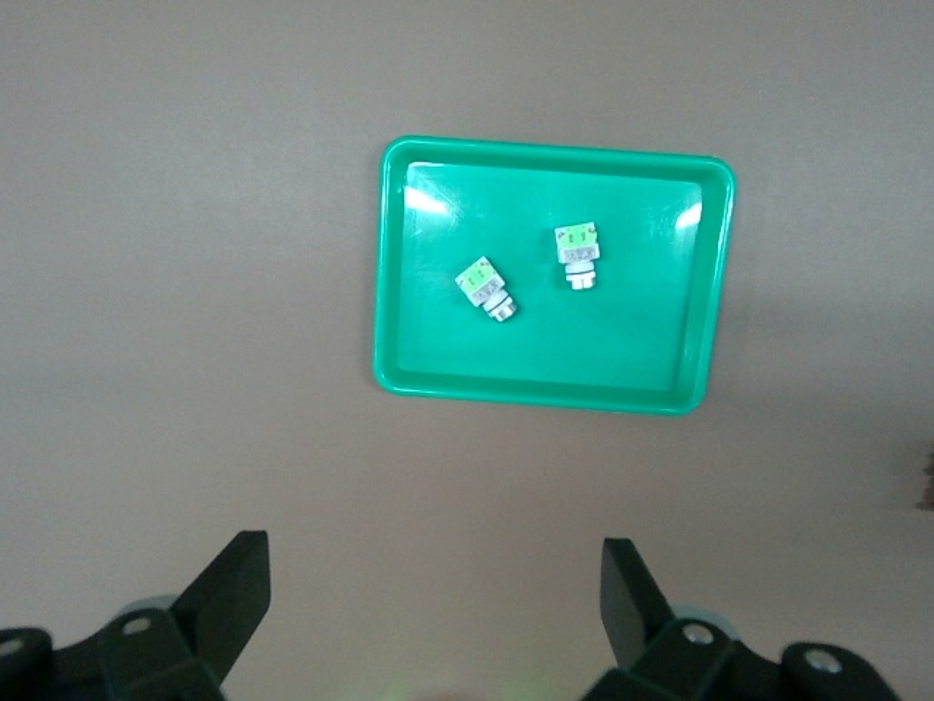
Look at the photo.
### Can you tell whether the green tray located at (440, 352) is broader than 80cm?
No.

